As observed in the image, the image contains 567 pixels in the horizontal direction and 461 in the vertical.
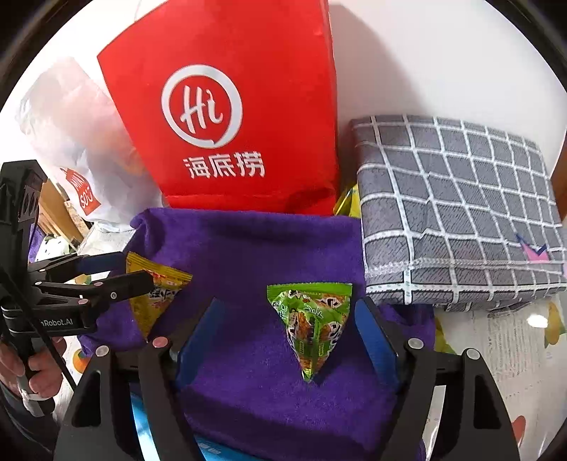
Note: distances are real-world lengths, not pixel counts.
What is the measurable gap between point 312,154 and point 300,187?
1.56 inches

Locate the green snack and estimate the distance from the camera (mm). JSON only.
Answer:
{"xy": [310, 326], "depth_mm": 139}

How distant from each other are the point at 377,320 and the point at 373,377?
0.094 meters

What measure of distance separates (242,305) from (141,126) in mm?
220

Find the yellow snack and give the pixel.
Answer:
[155, 294]

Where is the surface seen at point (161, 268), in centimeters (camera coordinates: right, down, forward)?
(-12.6, 2.7, 19.0)

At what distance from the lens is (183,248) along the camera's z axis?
256 mm

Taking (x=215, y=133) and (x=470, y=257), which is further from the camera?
(x=215, y=133)

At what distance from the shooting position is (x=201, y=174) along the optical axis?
22.0 cm

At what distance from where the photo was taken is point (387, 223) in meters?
0.164

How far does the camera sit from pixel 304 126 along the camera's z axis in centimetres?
15.9

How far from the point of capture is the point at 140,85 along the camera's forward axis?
132 millimetres

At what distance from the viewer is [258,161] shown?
7.52 inches

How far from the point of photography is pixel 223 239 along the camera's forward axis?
0.827ft

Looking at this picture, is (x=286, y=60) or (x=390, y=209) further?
(x=390, y=209)

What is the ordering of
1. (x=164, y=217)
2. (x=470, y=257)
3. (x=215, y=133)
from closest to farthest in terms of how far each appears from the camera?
(x=470, y=257)
(x=215, y=133)
(x=164, y=217)

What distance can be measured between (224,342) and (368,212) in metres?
0.173

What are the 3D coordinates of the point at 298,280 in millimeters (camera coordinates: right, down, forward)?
(10, 38, 207)

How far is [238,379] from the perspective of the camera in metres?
0.155

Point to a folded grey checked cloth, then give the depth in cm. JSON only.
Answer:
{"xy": [457, 212], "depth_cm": 16.3}
